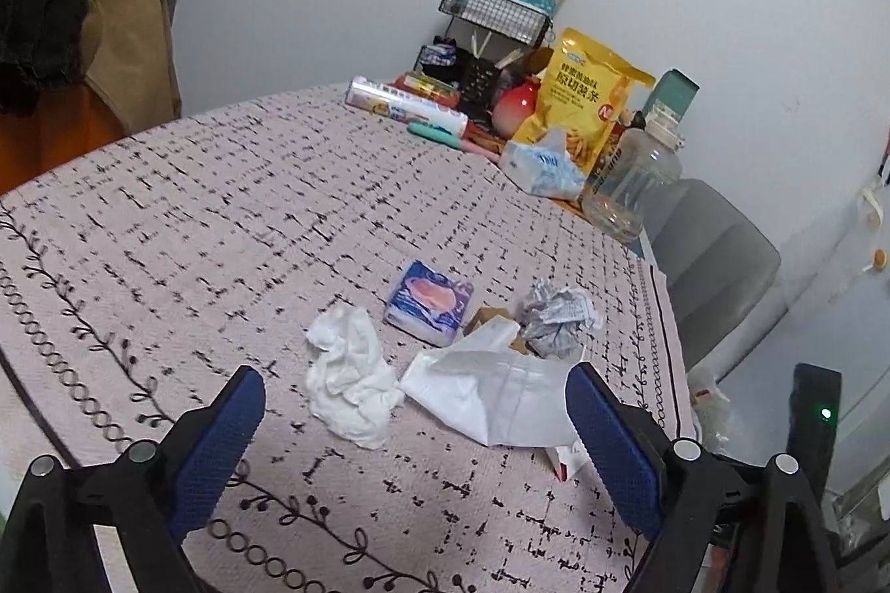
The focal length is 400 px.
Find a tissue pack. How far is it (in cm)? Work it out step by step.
Location: (426, 307)
Edge pixels: (395, 289), (462, 318)
Span in the image = sqrt((462 - 395)^2 + (318 - 289)^2) = 73 px
Actual span: about 5.4 cm
Distance = focal length * actual span / span in the image = 400 * 5.4 / 73 = 29.6 cm
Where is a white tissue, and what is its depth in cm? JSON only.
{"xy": [353, 389], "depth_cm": 22.0}
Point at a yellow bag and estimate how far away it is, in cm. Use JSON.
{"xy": [585, 85], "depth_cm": 68.3}
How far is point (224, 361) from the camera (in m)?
0.221
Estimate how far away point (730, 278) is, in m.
0.685
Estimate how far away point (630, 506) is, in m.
0.071
